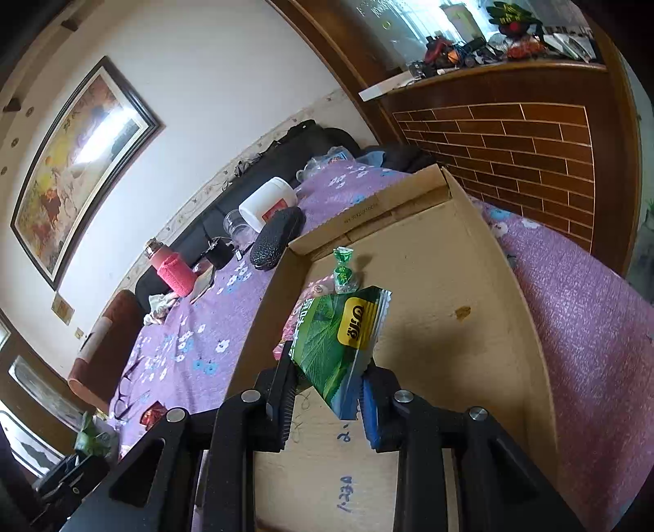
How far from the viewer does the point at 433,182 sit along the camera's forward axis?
21.8 centimetres

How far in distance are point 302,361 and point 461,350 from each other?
0.315 feet

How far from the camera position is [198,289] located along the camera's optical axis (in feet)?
1.848

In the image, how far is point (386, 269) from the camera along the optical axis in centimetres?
22.0

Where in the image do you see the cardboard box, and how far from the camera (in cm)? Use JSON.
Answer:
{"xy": [450, 295], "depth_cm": 16.0}

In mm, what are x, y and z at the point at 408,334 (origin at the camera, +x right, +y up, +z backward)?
(59, -35, -162)

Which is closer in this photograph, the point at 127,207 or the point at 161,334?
the point at 161,334

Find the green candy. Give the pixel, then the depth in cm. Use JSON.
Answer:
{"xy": [343, 270], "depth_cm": 22.6}

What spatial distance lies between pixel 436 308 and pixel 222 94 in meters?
1.841

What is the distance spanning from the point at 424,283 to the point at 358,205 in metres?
0.119

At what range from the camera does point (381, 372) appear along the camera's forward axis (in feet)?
0.310

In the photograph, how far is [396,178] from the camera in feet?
1.116

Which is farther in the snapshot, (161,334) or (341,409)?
(161,334)

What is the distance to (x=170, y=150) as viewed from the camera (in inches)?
52.18

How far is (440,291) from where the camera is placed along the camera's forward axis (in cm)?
16.8

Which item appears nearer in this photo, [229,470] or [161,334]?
[229,470]

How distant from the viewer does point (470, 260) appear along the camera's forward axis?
0.548 feet

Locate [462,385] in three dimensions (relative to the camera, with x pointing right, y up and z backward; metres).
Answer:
(0.077, -0.057, -0.116)

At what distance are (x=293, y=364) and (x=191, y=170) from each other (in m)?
1.802

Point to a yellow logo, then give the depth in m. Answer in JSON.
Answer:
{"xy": [355, 323], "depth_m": 0.096}
